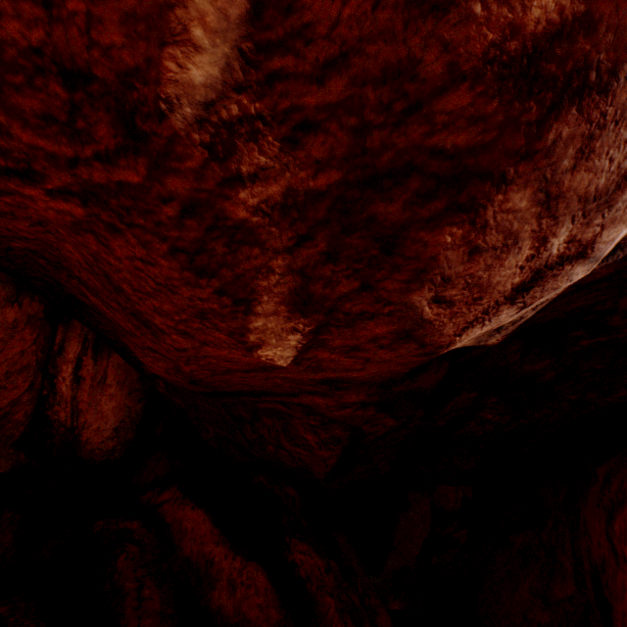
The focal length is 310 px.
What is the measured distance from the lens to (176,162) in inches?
69.2

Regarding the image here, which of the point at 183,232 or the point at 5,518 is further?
the point at 5,518

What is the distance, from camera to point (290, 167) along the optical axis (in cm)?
191

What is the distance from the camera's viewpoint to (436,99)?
1.73 meters

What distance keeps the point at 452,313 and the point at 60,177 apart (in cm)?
315

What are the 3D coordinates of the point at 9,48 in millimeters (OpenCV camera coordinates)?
(-1475, -1285, 1521)

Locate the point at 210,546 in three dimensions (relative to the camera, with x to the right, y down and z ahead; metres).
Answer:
(-1.58, 3.56, 4.80)

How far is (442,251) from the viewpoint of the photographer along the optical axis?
236 cm

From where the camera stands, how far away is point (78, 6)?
137 cm

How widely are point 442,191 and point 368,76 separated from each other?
0.84m

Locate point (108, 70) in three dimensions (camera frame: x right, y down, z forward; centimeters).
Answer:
(-99, -117, 151)

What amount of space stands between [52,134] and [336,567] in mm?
6475

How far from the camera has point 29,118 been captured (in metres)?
1.75

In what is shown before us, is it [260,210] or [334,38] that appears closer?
[334,38]

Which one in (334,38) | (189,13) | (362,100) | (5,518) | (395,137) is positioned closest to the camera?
(189,13)

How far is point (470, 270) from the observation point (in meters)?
2.54

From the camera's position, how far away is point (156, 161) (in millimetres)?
1763

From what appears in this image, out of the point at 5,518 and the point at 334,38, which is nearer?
the point at 334,38

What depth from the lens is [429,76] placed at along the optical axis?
166cm

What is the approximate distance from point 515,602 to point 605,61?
7.89 meters

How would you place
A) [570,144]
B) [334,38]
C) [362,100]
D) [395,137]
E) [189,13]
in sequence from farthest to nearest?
1. [570,144]
2. [395,137]
3. [362,100]
4. [334,38]
5. [189,13]

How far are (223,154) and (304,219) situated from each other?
0.63 meters

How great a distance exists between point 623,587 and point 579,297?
3.83m
